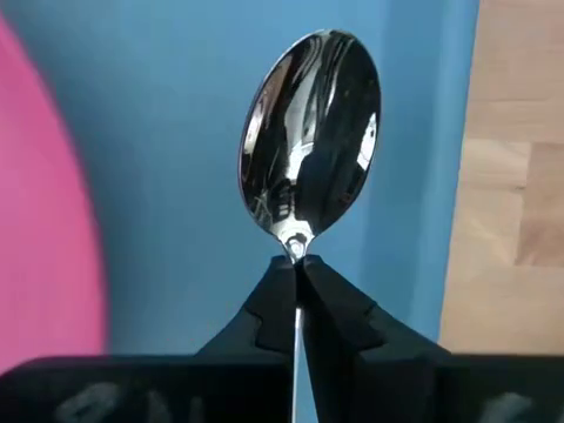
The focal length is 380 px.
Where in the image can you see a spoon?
[310, 129]
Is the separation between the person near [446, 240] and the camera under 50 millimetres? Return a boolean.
Not in frame.
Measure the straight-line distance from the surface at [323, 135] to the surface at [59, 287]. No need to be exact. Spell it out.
Ninety-one millimetres.
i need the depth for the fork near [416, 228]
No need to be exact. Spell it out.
Not in view.
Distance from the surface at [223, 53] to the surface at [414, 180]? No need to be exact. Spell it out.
Eighty-one millimetres.
